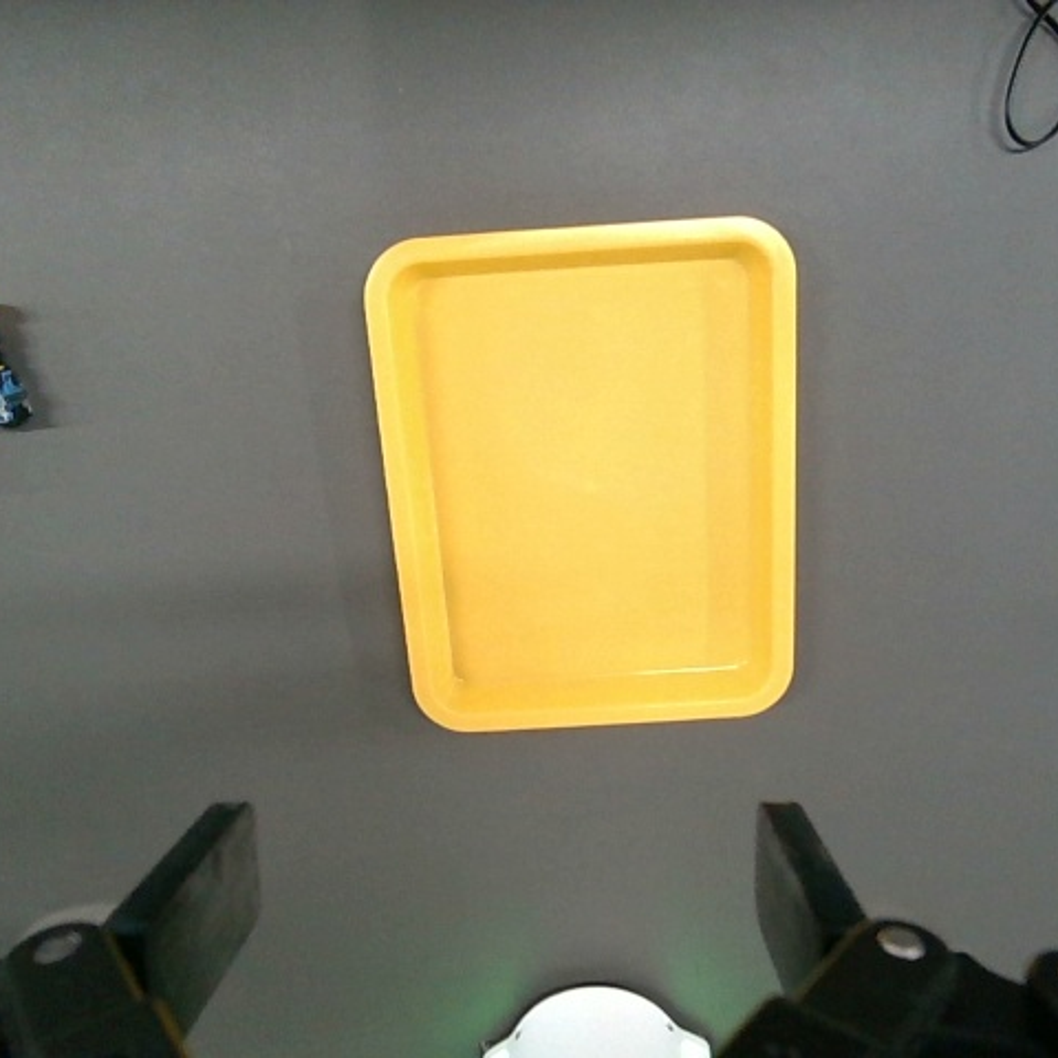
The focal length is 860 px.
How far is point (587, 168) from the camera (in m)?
0.53
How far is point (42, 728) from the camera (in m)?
0.64
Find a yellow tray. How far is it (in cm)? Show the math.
Location: (585, 474)
Opposite edges: (576, 228), (607, 723)
Span in the image = √((607 − 576)² + (723 − 228)²) = 496 px
Physical span ≈ 33.1 cm
Distance from the camera = focal length × physical span / span in the image = 860 × 33.1 / 496 = 57.4 cm
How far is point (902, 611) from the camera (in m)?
0.60
